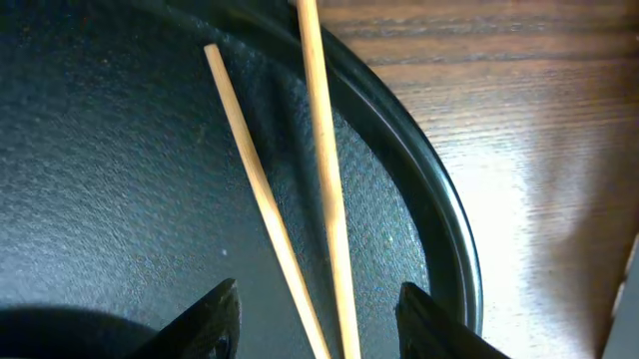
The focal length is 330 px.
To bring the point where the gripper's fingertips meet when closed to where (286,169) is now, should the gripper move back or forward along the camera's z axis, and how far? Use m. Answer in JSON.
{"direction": "forward", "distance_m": 0.036}

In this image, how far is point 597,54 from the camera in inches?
5.23

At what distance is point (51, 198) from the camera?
12.5 centimetres

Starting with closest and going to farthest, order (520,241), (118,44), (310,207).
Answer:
(118,44), (310,207), (520,241)

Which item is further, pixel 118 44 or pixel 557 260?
pixel 557 260

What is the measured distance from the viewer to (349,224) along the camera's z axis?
142 millimetres

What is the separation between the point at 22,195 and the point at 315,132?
11.5 centimetres

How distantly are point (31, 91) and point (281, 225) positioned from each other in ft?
0.330

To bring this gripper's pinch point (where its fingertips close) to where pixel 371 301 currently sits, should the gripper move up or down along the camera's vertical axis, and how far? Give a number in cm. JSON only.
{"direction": "down", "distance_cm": 2.6}

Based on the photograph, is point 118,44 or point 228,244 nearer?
point 118,44

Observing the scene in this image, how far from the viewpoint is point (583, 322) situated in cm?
18.8

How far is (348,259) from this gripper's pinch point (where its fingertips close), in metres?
0.049

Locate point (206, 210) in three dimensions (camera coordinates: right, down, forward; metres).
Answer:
(-0.046, 0.013, 0.134)

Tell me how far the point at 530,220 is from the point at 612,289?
7.8 cm

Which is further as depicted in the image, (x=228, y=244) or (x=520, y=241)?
(x=520, y=241)

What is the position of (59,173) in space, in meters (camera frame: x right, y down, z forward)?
(-0.097, -0.002, 0.121)

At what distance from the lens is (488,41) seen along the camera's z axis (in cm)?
12.6

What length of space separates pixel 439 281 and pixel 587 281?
9.5cm

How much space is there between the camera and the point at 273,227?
137mm

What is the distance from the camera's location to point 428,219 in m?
0.138

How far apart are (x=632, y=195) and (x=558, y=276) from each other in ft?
0.175

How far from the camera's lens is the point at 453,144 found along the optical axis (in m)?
0.138

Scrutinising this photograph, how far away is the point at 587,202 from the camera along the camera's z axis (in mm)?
158

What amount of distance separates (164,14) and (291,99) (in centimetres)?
4.9

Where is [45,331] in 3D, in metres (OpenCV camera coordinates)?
(-0.123, 0.069, 0.146)

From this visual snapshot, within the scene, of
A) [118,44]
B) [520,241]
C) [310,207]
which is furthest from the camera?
[520,241]

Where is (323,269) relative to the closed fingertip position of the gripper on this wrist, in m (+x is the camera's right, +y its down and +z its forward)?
(0.004, 0.007, 0.055)
